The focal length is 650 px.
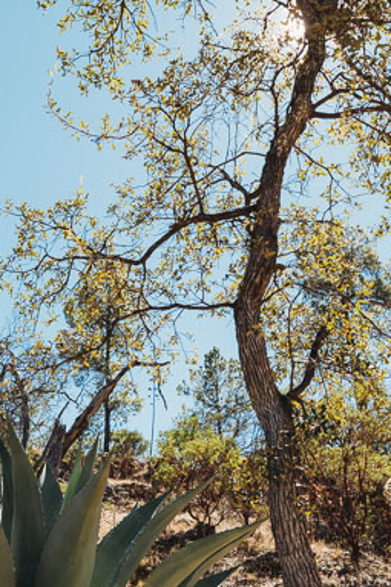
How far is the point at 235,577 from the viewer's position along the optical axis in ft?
16.0

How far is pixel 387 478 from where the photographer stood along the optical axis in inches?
258

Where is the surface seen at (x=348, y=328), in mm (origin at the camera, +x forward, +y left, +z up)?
(4311, -967, -249)

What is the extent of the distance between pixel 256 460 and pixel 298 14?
3.36 metres

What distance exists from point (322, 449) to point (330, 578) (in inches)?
60.7

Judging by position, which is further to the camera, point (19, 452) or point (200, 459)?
point (200, 459)

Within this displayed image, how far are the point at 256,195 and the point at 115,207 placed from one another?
1.12 meters

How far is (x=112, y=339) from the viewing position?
4962 mm

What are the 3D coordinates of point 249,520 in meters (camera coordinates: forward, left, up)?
(7.43, -0.62, -2.65)

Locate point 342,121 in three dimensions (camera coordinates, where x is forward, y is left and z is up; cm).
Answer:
(541, -111, 129)

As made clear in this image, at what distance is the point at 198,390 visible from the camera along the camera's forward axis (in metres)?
18.6

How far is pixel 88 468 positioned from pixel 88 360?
2.19 metres

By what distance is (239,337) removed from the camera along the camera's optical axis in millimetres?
4326

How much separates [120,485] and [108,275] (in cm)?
526

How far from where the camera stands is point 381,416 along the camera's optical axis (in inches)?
223

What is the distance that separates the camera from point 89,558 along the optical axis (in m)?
1.97

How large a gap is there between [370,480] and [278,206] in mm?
3223

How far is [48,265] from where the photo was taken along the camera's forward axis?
4.83m

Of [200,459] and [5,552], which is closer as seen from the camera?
[5,552]

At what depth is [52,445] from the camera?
6.29m

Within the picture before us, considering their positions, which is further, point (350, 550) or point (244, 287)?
point (350, 550)

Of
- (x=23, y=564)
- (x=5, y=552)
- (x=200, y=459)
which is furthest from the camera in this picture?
(x=200, y=459)

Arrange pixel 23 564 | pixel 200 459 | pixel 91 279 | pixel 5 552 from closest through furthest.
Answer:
pixel 5 552 < pixel 23 564 < pixel 91 279 < pixel 200 459
